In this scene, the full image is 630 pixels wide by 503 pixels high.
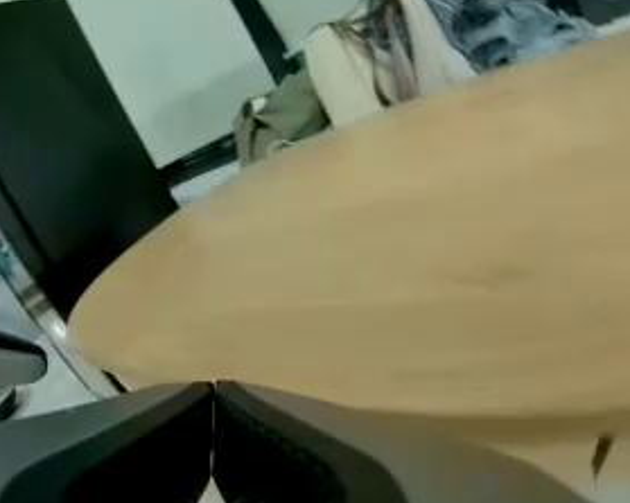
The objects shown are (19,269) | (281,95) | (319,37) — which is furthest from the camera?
(281,95)

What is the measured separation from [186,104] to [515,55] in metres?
0.99

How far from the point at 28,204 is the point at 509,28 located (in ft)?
3.15

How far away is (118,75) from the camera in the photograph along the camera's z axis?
1.06 metres

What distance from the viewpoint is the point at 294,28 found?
3.000ft

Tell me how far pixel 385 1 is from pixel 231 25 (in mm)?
530

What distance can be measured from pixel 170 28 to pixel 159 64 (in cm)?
14.2

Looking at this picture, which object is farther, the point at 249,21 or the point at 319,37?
the point at 249,21

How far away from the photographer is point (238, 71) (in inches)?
37.62

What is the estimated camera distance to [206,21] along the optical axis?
2.865ft

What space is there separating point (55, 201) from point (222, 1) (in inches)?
29.83

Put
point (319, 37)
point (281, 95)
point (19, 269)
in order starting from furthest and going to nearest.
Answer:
point (281, 95) → point (319, 37) → point (19, 269)

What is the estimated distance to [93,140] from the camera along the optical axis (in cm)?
61.2

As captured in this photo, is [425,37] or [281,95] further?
[281,95]

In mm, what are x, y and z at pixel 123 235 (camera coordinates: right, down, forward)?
(-419, -29, 671)

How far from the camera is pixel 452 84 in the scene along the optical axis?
1.906 feet

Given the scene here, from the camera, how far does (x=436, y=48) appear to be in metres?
0.55

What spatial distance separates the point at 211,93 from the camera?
3.375 feet

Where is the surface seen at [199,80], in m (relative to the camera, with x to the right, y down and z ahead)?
(-0.363, -0.577, 1.004)

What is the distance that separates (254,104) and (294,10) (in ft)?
1.10

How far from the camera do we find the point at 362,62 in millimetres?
681

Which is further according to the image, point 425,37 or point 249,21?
point 249,21

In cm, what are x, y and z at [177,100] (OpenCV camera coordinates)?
(-47.4, -54.6, 107.4)
